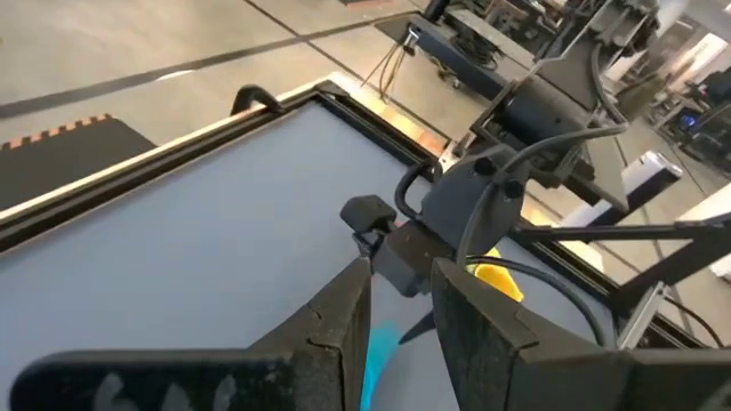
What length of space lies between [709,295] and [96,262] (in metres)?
4.103

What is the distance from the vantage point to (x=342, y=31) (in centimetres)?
368.4

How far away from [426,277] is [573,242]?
26.78 inches

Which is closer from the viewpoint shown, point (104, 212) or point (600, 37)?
point (600, 37)

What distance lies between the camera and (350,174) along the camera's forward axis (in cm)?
64.7

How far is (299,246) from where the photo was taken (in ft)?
1.618

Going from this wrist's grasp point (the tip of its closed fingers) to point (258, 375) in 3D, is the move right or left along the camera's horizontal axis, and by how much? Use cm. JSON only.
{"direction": "left", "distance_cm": 2.1}

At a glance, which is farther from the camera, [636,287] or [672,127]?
[672,127]

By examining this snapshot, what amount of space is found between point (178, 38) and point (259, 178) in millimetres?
2357

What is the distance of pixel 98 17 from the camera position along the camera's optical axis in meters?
2.151

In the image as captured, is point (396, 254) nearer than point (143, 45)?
Yes

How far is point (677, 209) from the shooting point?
3.814 m

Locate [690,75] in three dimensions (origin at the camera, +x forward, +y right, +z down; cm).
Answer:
(421.5, 370.3, -153.7)

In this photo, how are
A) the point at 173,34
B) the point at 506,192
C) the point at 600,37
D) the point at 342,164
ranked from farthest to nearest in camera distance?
the point at 173,34, the point at 342,164, the point at 600,37, the point at 506,192

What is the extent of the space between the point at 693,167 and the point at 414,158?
5.483 m

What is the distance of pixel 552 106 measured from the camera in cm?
28.6

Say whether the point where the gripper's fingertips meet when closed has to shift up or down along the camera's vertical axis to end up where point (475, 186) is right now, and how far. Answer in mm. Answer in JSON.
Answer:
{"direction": "up", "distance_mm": 35}

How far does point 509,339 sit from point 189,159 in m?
0.531

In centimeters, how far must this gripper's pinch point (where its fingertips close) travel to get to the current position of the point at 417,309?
41.7

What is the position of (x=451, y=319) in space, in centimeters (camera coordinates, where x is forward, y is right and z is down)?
(8.7, 1.9, 2.6)

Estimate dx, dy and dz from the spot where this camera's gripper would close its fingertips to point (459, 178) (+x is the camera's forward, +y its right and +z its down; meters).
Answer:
(0.147, 0.053, -0.040)

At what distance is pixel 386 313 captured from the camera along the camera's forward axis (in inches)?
18.83

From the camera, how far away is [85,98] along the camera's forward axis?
66.63 inches

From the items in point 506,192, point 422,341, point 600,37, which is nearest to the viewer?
point 506,192

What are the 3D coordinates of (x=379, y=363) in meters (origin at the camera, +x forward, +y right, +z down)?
(0.395, 0.012, 0.165)

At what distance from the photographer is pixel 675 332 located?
2.387 ft

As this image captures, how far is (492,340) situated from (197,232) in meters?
0.437
